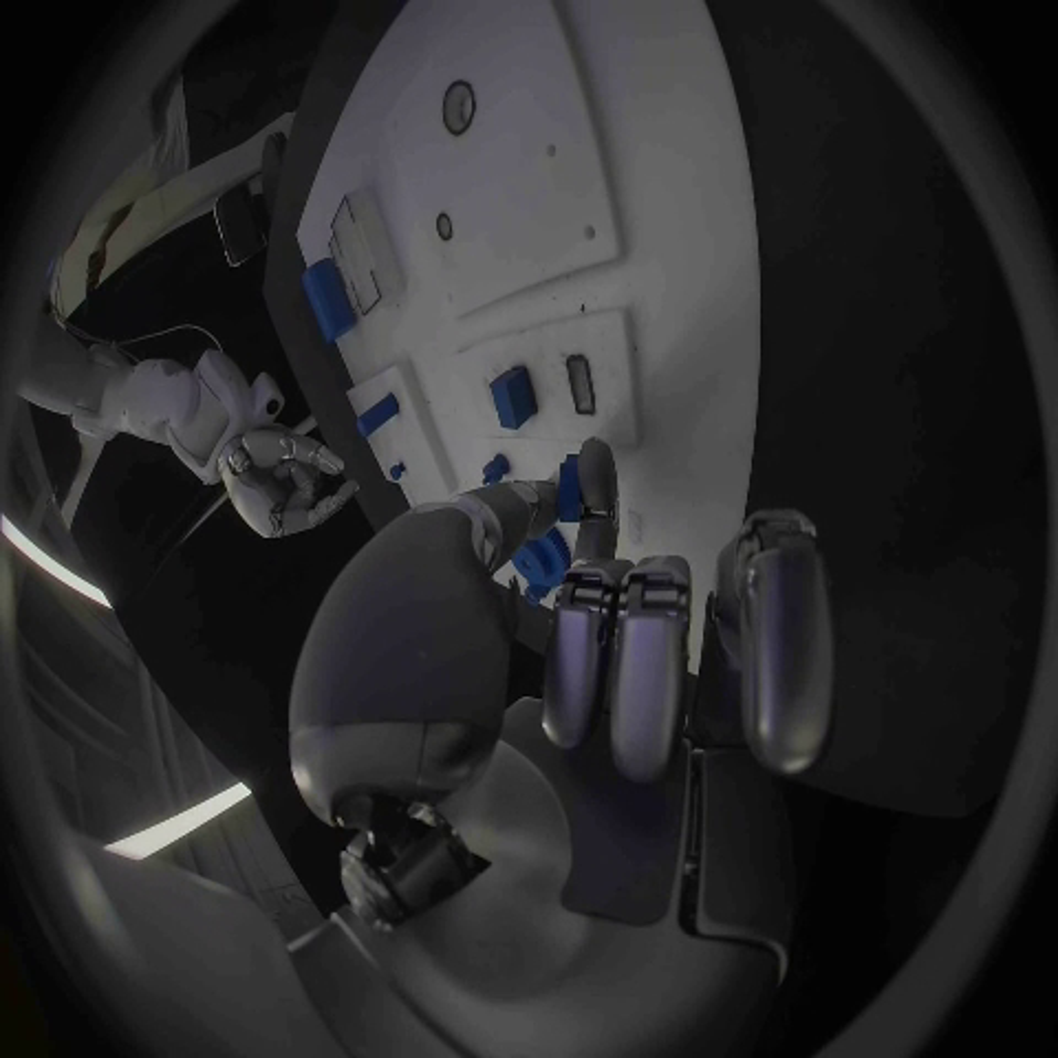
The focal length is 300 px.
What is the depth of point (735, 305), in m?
0.078
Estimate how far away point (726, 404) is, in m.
0.101
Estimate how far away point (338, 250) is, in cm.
17.2
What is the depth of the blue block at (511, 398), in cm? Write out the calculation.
Real span ~ 2.1 cm
Edges: (496, 403), (535, 392)
Apparent span = sqrt((535 - 496)**2 + (403 - 392)**2) = 41 px
Distance from the camera = focal length * real span / apparent span = 300 * 2.1 / 41 = 15.4 cm
